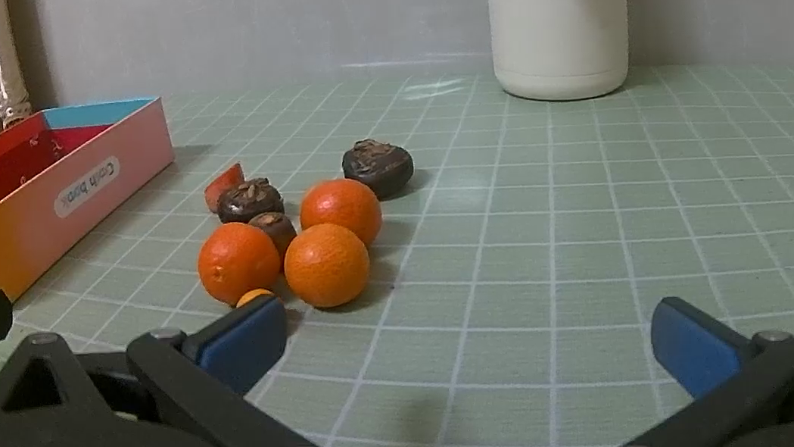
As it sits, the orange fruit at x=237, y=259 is 38 mm tall.
